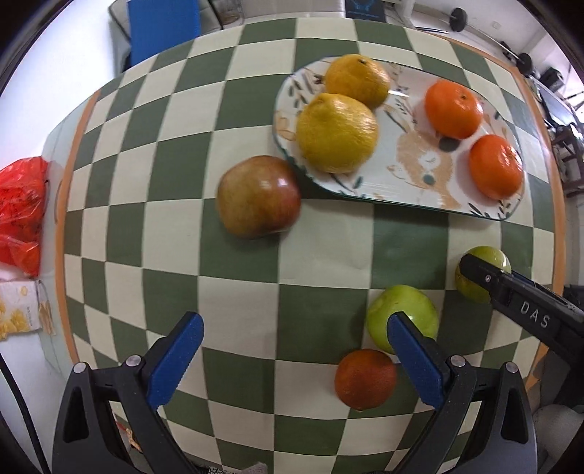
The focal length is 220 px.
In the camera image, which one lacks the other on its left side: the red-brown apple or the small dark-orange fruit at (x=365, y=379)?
the red-brown apple
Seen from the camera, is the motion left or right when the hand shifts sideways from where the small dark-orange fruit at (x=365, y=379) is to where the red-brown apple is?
left
